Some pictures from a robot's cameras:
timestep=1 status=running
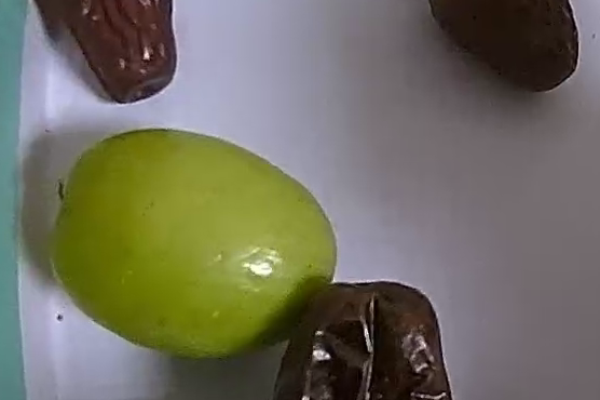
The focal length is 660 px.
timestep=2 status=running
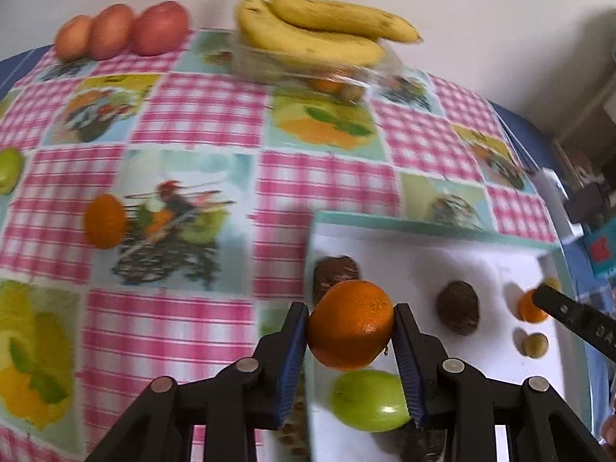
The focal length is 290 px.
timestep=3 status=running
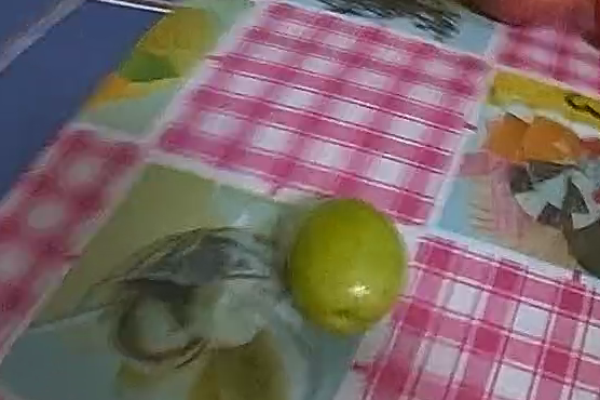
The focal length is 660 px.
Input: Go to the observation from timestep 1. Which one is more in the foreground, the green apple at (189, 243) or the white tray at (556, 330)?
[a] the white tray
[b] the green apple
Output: [b] the green apple
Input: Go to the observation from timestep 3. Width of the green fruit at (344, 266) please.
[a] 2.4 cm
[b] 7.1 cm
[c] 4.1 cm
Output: [c] 4.1 cm
